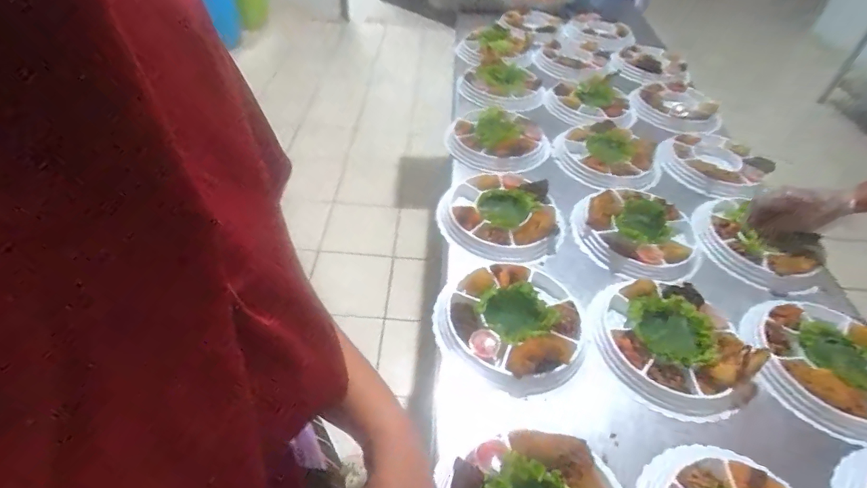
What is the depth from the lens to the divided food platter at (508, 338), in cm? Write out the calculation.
Opposite edges: (433, 330), (583, 330)
Actual span parallel to the image plane ≈ 21.6 cm
Span in the image = 583 − 433 = 150 px
Focal length ≈ 450 px
Distance = focal length × actual span / span in the image = 450 × 21.6 / 150 = 64.8 cm
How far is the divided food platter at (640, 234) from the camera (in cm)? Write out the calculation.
Opposite edges: (573, 236), (694, 237)
Actual span parallel to the image plane ≈ 21.6 cm
Span in the image = √((694 − 573)² + (237 − 236)²) = 121 px
Distance = focal length × actual span / span in the image = 450 × 21.6 / 121 = 80.3 cm
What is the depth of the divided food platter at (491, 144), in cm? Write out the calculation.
Opposite edges: (444, 140), (550, 144)
Actual span parallel to the image plane ≈ 22.9 cm
Span in the image = √((550 − 444)² + (144 − 140)²) = 106 px
Distance = focal length × actual span / span in the image = 450 × 22.9 / 106 = 97.2 cm
